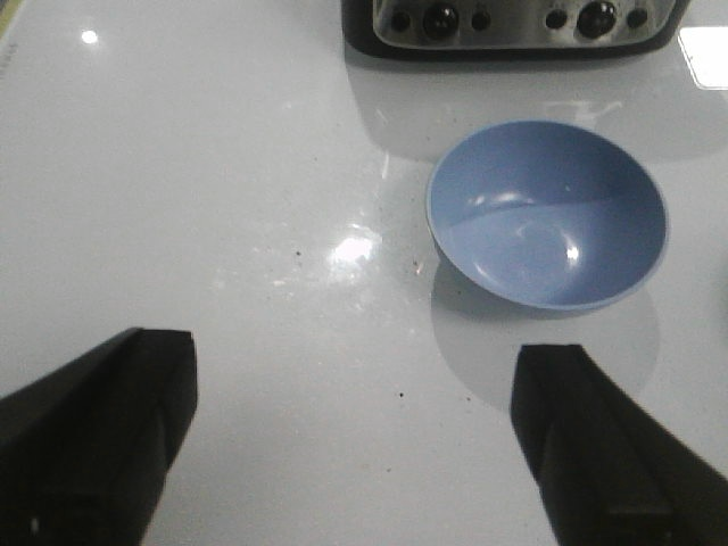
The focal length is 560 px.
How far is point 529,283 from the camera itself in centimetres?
35.3

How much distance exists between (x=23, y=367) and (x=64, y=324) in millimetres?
33

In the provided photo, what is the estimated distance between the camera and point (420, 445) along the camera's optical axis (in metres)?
0.306

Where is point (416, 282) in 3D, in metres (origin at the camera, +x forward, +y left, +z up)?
(0.358, -0.033, -0.023)

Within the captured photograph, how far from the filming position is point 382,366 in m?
0.329

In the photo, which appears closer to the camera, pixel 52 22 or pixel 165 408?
pixel 165 408

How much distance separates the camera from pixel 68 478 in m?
0.071

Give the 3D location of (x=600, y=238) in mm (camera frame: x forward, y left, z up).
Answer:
(351, -147, 6)

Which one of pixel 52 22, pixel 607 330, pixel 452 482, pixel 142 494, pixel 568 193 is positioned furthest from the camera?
pixel 52 22

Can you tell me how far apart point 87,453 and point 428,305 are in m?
0.285

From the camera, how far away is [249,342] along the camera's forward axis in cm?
34.0

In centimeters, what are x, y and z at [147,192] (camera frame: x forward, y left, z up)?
(40.4, 15.7, 3.9)

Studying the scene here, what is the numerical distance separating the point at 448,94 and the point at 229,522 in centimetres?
33.5

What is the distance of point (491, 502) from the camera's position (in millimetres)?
290

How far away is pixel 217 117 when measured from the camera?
44.1 cm

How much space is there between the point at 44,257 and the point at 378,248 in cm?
22.4

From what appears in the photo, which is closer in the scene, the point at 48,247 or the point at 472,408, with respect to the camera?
the point at 472,408

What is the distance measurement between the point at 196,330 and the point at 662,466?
306mm

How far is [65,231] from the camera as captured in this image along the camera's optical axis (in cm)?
38.8

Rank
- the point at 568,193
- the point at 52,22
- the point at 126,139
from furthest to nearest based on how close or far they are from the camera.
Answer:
the point at 52,22, the point at 126,139, the point at 568,193

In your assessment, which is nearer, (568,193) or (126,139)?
(568,193)

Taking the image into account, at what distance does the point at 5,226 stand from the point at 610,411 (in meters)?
0.421

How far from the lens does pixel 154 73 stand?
1.546 ft
